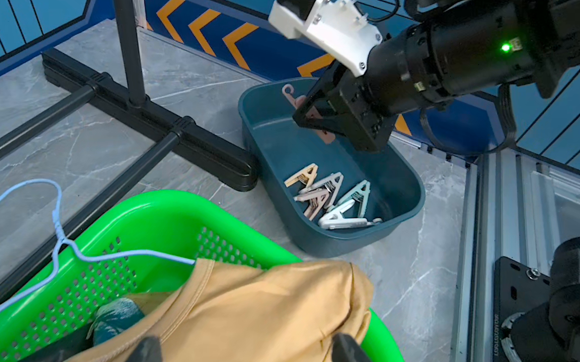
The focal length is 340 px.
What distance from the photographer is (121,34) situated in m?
0.376

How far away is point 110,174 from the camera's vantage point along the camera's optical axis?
41.7cm

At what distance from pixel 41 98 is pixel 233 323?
1.539 feet

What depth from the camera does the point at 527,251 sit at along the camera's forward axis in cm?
47.7

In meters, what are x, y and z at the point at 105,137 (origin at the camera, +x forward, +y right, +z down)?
(0.449, -0.263, -0.057)

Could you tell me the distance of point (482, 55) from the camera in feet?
0.745

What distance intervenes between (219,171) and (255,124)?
10.5 centimetres

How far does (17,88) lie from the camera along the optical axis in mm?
474

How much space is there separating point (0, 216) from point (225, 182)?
0.855ft

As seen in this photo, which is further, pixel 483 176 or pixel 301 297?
pixel 483 176

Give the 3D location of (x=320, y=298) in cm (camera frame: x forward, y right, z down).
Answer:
(25.2, 2.0, 7.8)

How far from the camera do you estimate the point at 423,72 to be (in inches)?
9.92

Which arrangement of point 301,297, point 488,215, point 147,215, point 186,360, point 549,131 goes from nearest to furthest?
point 186,360 → point 301,297 → point 147,215 → point 488,215 → point 549,131

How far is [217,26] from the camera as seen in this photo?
2.149 feet

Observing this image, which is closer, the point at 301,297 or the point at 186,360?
the point at 186,360

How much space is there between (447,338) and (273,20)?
0.342 m

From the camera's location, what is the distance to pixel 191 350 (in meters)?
0.208

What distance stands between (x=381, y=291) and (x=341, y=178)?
0.464 ft

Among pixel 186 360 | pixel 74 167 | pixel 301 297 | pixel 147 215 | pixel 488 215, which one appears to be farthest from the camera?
pixel 488 215

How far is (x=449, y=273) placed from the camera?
0.430 metres

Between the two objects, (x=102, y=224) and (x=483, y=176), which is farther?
(x=483, y=176)

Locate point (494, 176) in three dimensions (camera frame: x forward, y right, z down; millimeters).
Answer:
(553, 300, -9)

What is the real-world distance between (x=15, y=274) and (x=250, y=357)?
0.787ft
